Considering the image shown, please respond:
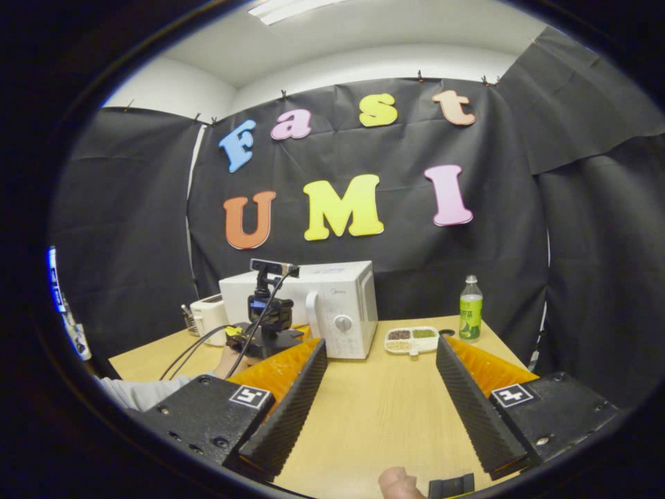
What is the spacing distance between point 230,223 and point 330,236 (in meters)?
0.531

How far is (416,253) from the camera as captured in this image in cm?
79.3

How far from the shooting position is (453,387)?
88mm

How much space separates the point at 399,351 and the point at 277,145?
1.108 meters

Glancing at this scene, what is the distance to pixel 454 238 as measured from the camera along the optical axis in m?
0.756

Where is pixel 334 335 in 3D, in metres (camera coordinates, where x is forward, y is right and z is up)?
(0.496, -0.001, -0.232)

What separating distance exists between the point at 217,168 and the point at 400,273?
1.137 m

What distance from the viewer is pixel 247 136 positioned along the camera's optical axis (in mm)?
1012

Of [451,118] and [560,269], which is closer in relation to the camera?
[560,269]

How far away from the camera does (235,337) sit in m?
0.320

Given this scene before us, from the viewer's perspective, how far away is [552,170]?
0.475 m

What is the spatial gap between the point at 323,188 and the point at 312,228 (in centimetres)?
20.2

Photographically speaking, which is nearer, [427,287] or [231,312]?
[231,312]

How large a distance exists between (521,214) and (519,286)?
356mm

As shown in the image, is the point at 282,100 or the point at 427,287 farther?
the point at 282,100

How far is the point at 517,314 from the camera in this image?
67.1 centimetres

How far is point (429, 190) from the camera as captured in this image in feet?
2.568

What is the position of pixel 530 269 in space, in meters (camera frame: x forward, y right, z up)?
(0.651, 0.828, -0.094)

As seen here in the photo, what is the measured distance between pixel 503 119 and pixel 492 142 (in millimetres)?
209

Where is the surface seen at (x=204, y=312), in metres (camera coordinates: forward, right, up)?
(0.582, -0.413, -0.213)

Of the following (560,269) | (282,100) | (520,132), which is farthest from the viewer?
(282,100)

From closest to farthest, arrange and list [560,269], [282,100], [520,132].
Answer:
[560,269] → [520,132] → [282,100]

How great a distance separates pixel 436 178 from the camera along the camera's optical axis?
76.8cm
